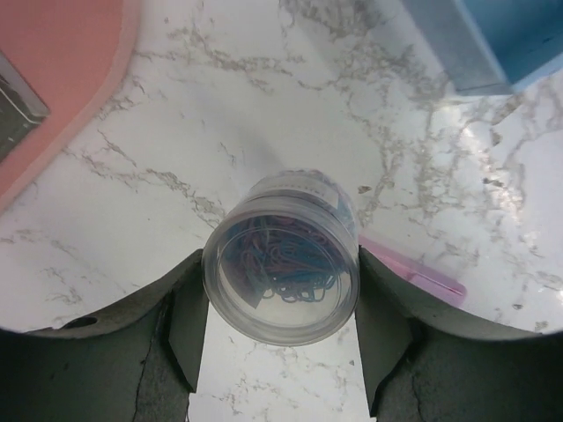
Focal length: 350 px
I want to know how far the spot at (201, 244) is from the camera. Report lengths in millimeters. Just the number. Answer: 271
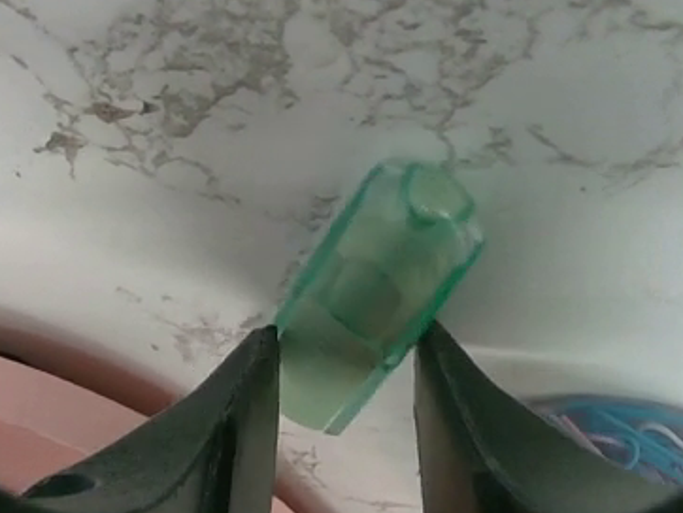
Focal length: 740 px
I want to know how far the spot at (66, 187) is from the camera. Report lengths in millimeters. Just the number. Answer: 149
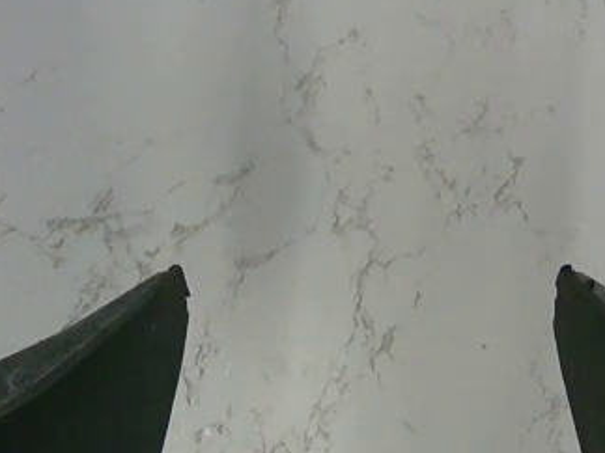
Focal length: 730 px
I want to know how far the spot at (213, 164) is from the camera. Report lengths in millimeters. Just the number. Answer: 281
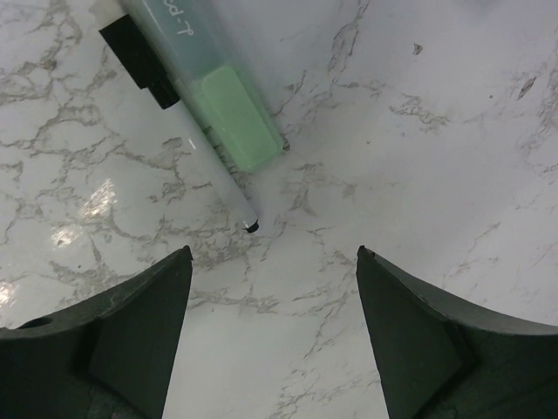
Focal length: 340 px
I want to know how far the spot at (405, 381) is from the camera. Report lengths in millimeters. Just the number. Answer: 93
